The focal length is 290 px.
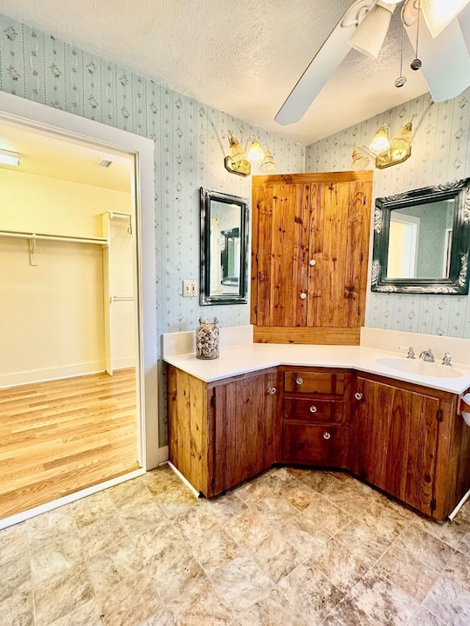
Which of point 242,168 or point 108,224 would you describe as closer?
point 242,168

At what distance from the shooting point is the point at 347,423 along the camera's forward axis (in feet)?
6.52

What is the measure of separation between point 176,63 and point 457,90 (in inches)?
58.5

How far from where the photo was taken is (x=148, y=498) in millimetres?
1809

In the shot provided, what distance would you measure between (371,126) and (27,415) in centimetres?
398

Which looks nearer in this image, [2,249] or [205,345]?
[205,345]

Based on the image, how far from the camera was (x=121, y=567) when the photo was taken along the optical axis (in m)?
1.35

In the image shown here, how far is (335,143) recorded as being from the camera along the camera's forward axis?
253 centimetres

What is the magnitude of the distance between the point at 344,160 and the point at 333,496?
8.30 ft

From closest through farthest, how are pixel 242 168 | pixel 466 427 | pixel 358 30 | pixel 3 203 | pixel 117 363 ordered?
pixel 358 30
pixel 466 427
pixel 242 168
pixel 3 203
pixel 117 363

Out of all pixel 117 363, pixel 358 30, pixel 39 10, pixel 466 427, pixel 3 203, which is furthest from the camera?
pixel 117 363

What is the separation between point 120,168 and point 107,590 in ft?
11.4

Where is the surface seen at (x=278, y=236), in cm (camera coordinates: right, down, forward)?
(36, -64, 245)

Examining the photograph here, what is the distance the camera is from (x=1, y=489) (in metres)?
1.86

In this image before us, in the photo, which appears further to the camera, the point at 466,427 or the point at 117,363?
the point at 117,363

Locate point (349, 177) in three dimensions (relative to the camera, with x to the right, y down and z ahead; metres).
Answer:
(0.91, -1.07, 2.33)

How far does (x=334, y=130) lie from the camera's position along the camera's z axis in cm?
247

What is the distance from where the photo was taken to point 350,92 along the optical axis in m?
1.96

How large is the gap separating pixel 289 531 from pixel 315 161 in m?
2.82

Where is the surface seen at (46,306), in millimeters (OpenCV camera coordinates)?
(-2396, -76, 3732)

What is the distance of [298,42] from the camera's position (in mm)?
1560

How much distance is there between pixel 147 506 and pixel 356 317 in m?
2.01

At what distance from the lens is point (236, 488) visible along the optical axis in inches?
74.7
